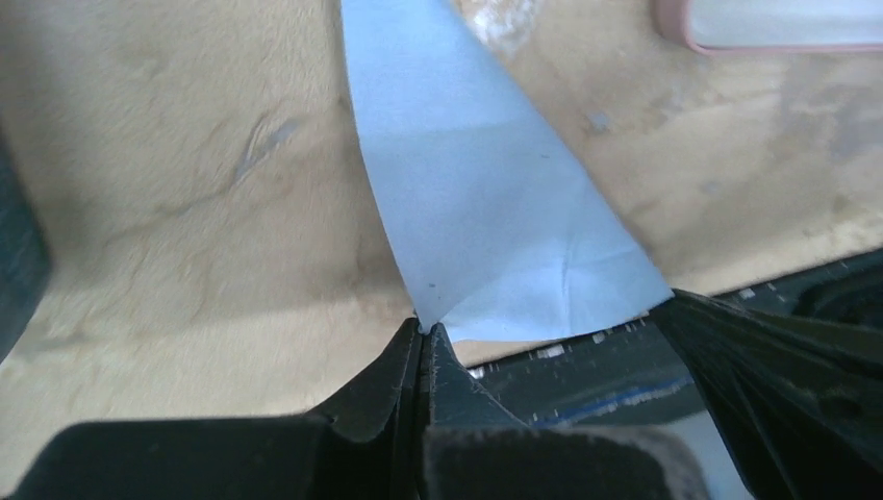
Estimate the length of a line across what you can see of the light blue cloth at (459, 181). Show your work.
True span ~ 6.1 cm
Edge pixels: (388, 234), (544, 120)
Span in pixels = sqrt((544 - 388)**2 + (234 - 120)**2) = 193 px
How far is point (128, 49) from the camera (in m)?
0.10
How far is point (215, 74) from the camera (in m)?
0.10
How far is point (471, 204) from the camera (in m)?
0.15
